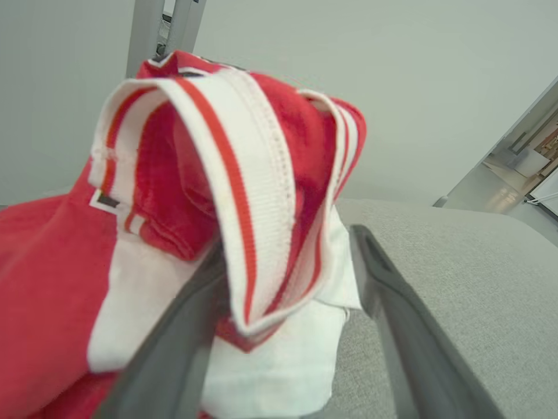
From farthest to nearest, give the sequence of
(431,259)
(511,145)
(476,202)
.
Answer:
(511,145) → (476,202) → (431,259)

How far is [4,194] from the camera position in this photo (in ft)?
1.519

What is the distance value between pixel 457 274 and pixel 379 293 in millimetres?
286

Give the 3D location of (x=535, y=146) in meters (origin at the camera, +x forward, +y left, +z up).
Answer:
(3.140, -2.951, 0.735)

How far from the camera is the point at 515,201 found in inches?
96.16

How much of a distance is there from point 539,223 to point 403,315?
2.945 metres

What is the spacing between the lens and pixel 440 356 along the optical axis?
59 millimetres

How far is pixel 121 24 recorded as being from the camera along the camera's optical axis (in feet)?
1.271

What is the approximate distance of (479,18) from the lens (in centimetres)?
55.0

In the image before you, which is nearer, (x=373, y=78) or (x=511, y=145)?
(x=373, y=78)

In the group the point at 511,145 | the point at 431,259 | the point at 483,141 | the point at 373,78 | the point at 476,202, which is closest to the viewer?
the point at 431,259

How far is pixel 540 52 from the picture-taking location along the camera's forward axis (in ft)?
2.174

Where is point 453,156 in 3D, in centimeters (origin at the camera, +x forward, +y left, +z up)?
(82.1, -51.2, 15.5)

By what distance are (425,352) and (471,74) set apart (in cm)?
78.1

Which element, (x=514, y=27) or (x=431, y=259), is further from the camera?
(x=514, y=27)

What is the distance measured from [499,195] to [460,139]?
2.135 meters

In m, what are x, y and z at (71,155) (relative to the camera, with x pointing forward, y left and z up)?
(0.467, 0.334, 0.087)

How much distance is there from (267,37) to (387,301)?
485mm

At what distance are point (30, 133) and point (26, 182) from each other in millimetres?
90

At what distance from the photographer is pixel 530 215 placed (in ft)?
7.369

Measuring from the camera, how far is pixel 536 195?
2538mm

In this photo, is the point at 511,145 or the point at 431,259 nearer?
the point at 431,259

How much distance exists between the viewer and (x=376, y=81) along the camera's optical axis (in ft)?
1.896
